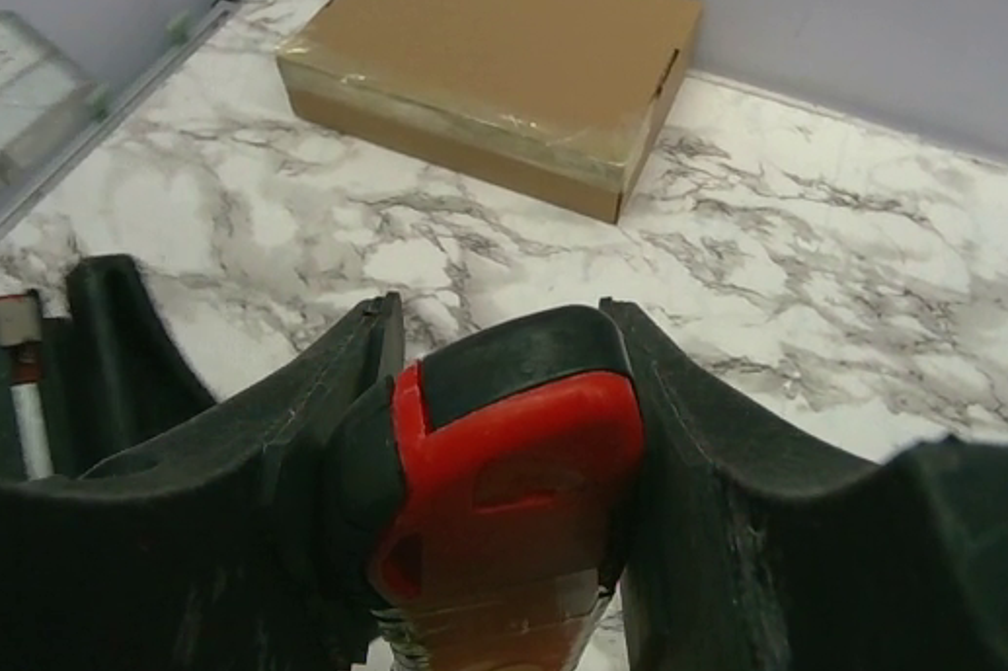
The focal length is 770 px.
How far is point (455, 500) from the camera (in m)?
0.087
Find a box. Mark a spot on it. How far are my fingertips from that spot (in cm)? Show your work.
Where the fingertips would meet: at (506, 322), depth ≈ 14.9 cm
Box: at (519, 71), depth ≈ 52.9 cm
Ahead = object depth − fingertip depth = 52.9 − 14.9 = 38.0 cm
Right of the fingertips ≈ -0.6 cm
Down from the fingertips ≈ -12.4 cm
Straight-line distance = √(ahead² + right² + down²) = √(38.0² + (-0.6)² + (-12.4)²) = 40.0 cm
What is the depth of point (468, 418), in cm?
8.5
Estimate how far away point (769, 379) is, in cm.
45.8
